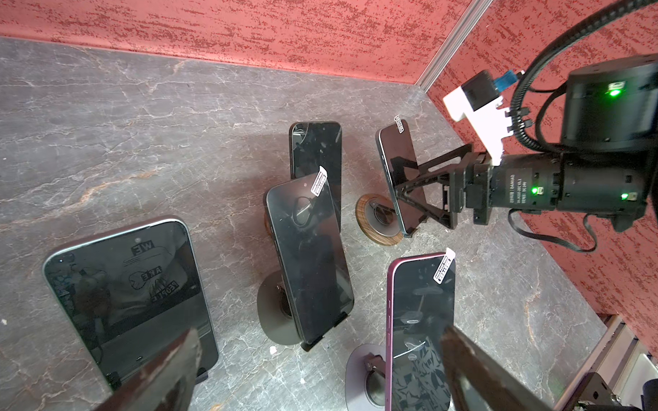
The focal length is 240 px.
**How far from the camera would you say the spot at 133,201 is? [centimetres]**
28.7

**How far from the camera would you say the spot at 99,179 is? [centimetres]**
28.4

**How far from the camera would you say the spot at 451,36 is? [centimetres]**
71.3

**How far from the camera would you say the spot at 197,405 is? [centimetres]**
22.1

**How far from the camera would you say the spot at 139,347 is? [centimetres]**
16.9

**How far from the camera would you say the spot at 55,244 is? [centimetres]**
23.8

